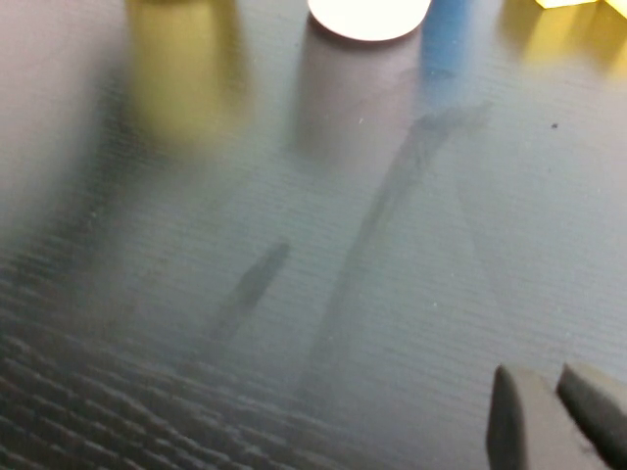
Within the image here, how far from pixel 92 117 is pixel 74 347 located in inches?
4.10

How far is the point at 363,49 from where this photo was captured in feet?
0.925

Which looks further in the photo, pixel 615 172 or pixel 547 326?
pixel 615 172

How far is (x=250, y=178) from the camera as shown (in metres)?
0.230

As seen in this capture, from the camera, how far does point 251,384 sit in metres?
0.181

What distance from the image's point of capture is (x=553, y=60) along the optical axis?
0.285m

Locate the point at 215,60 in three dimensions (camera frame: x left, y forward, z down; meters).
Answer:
(0.041, 0.271, -0.083)

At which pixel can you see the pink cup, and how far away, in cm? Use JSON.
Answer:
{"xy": [369, 18], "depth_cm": 27.1}

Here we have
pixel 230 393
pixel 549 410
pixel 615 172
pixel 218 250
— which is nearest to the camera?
pixel 549 410

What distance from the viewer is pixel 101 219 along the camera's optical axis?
0.214 meters

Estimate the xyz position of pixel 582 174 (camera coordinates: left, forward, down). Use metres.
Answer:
(-0.113, 0.243, -0.028)

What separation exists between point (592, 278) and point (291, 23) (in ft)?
0.590

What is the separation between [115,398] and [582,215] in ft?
0.594

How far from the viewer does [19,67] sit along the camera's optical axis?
26.1 centimetres

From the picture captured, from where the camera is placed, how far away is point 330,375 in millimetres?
184

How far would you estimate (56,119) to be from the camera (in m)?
0.243

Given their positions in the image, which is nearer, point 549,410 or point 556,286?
point 549,410
